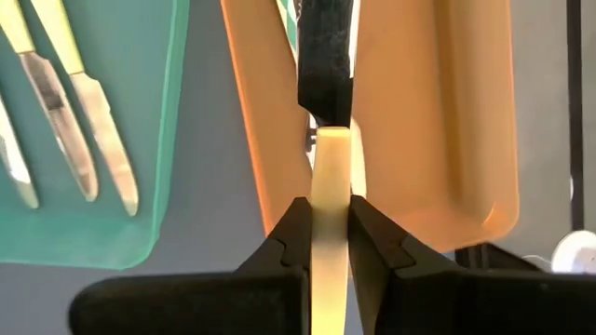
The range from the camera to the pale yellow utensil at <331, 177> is 9.4 cm.
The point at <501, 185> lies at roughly 23.6 cm from the camera.
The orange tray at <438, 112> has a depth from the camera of 27.0 cm.
